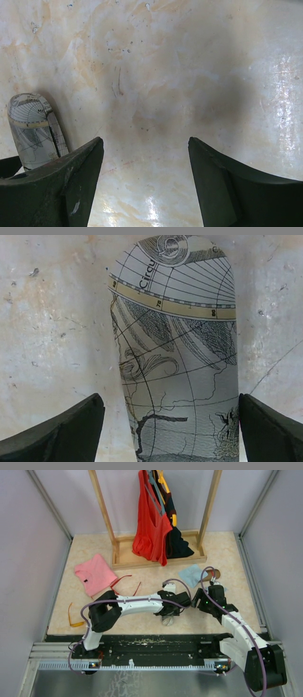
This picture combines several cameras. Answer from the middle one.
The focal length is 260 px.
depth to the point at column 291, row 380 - 6.1 inches
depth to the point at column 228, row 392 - 4.8 inches
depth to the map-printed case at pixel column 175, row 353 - 4.7 inches
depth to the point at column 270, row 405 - 6.4 inches
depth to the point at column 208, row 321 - 4.5 inches
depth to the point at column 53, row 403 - 7.0 inches
